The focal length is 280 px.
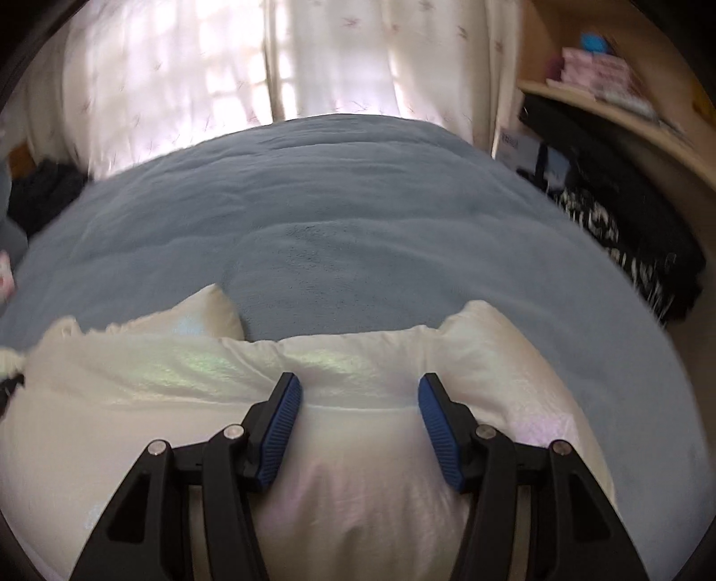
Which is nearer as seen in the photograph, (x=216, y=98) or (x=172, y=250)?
(x=172, y=250)

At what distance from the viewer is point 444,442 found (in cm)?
8.3

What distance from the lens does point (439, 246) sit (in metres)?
0.284

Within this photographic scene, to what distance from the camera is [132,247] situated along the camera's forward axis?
0.306 m

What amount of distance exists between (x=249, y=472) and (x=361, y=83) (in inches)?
43.55

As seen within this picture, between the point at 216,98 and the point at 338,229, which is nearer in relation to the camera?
the point at 338,229

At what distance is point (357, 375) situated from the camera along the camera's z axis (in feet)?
0.450

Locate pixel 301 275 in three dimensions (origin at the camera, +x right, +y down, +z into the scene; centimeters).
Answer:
(-5.4, -3.1, 25.4)

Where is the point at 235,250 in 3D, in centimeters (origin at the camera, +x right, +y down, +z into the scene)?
(-14.0, -6.6, 28.6)

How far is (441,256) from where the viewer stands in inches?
10.74

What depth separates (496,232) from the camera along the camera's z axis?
309 millimetres

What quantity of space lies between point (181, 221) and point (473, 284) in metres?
0.401

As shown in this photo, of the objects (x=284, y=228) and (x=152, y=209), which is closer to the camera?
(x=284, y=228)

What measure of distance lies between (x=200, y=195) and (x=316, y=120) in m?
0.568

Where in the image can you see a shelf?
(597, 103)

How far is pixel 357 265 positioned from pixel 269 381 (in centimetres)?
15.7

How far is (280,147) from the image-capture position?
549mm

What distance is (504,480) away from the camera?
0.178 feet
